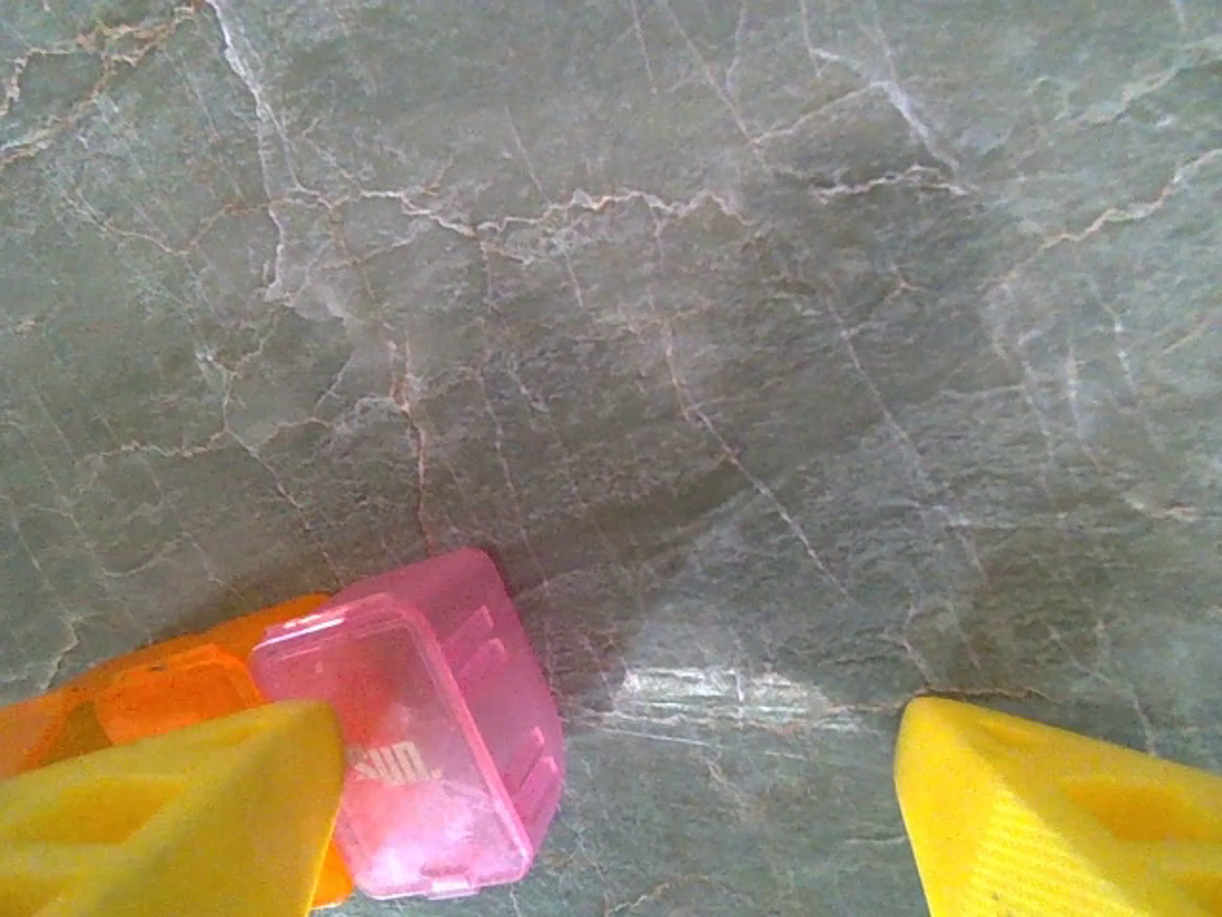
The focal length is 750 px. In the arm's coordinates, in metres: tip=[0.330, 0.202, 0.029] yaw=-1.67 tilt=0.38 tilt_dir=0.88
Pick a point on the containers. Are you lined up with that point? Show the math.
Containers: at (430, 734)
Spot straight below the gripper: (649, 681)
Offset right in the picture ≈ -0.020 m
Offset up in the picture ≈ 0.003 m
Picture right, in the arm's axes = (cos(yaw), sin(yaw)) = (cos(-1.67), sin(-1.67)) = (-0.099, -0.995)
Picture up, in the arm's axes = (-sin(yaw), cos(yaw)) = (0.995, -0.099)
Move = offset right · picture right + offset up · picture up = -0.020 · (-0.099, -0.995) + 0.003 · (0.995, -0.099) = (0.005, 0.020) m
New position = tip + move = (0.330, 0.202) + (0.005, 0.020) = (0.335, 0.222) m
Distance to move = √(0.005² + 0.020²) = 0.021 m
Lined up (within 0.02 m)? 0.021 ≥ 0.02, so no
